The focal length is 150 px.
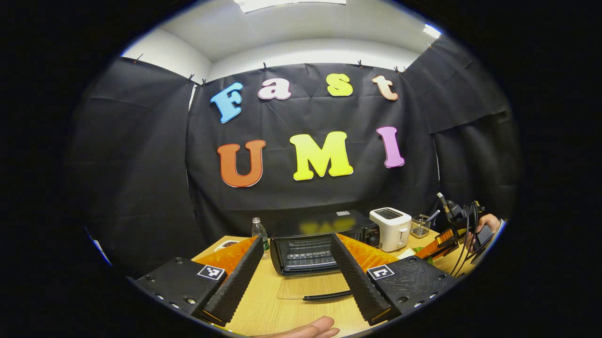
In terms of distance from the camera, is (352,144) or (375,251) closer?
(375,251)

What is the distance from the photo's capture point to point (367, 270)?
0.066m

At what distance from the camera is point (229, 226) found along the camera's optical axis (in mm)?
794

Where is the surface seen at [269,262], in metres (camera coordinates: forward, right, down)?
(0.471, -0.111, 0.396)

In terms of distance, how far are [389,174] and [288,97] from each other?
0.826 meters

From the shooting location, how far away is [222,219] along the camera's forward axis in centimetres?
79.2

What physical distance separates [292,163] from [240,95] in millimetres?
648

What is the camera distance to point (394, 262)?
64mm

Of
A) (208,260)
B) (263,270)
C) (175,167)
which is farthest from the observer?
(175,167)

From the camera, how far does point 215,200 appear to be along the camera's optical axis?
78.2 centimetres

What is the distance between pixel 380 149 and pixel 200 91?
134.0 centimetres

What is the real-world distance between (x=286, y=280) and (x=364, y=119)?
39.33 inches

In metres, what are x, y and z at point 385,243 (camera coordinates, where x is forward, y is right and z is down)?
(0.411, 0.309, 0.291)

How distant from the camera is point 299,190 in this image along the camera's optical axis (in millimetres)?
793

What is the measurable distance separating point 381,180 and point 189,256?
1.256 m

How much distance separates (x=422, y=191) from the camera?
69.7 centimetres

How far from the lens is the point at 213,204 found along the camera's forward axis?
78.3cm

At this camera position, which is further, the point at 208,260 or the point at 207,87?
the point at 207,87

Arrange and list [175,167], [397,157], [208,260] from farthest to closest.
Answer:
1. [397,157]
2. [175,167]
3. [208,260]

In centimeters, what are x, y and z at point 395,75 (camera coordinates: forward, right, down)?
(78.1, 79.1, -89.5)

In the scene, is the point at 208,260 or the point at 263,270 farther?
the point at 263,270

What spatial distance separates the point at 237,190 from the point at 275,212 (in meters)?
0.256

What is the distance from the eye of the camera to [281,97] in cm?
85.0
